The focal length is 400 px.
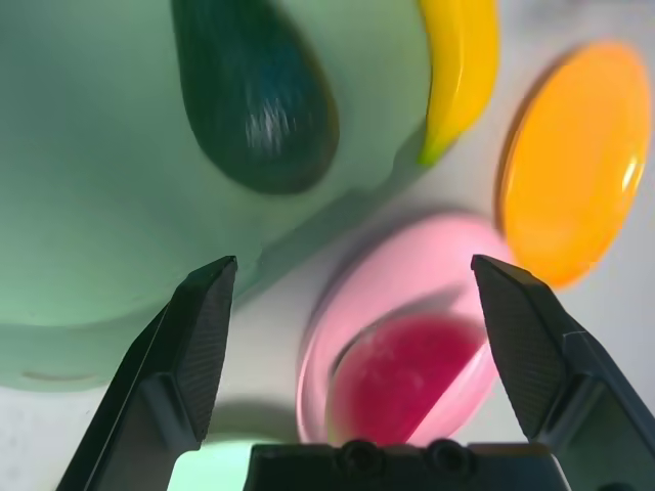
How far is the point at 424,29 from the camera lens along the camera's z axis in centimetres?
21.5

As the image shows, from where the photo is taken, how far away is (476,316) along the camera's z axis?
301mm

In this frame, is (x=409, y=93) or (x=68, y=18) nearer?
(x=68, y=18)

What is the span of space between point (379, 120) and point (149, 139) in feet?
0.381

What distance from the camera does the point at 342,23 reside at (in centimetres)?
19.1

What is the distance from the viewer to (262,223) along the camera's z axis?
19.8 cm

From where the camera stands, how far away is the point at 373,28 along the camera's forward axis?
200 mm

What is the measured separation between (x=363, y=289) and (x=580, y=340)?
0.517ft

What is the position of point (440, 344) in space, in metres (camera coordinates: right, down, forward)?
(0.067, 0.056, 0.227)

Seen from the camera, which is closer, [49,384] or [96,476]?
[96,476]

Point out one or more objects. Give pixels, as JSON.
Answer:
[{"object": "round pink plate", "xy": [410, 275]}]

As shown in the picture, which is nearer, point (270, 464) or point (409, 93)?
point (270, 464)

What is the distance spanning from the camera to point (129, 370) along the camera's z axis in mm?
77

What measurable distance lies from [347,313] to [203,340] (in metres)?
0.152

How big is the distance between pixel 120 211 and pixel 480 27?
0.202 metres

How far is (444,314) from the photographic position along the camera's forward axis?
281 mm

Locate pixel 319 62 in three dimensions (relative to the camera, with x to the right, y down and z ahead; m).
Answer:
(-0.001, -0.087, 0.191)

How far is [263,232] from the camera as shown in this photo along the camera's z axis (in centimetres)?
19.9
